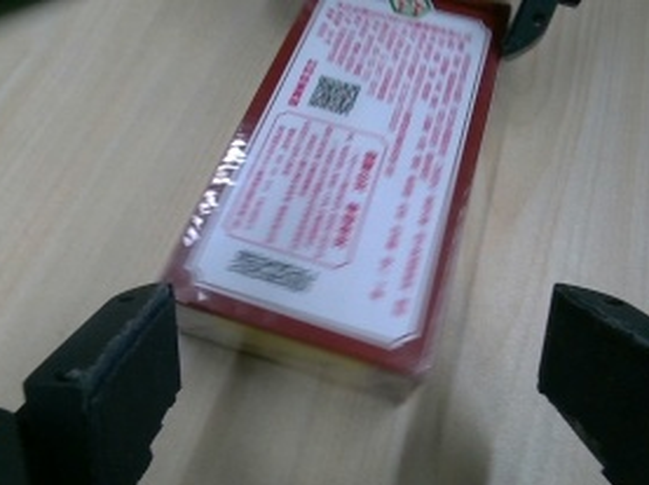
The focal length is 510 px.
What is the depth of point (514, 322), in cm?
13.2
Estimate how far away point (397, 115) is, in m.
0.129
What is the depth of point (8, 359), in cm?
12.2
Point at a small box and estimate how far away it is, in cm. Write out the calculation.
Location: (310, 263)
Endpoints: (228, 150), (464, 203)
Apparent size = √((464 - 228)² + (203 - 150)²) = 242 px
True size ≈ 5.8 cm
Distance from the camera = focal length · true size / apparent size = 510 · 5.8 / 242 = 12.2 cm
